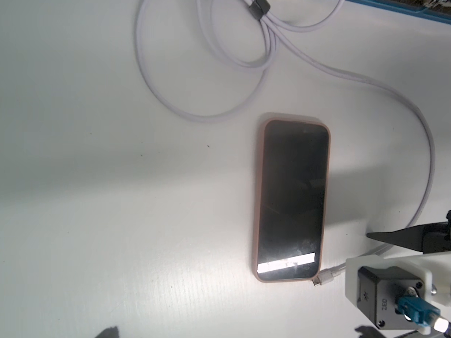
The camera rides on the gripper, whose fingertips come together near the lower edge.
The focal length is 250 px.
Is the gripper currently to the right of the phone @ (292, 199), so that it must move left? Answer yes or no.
no
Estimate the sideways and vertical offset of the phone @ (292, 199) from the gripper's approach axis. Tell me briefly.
It's 5.4 cm right and 2.3 cm down.
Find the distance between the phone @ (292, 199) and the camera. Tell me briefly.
24.2 cm or so.
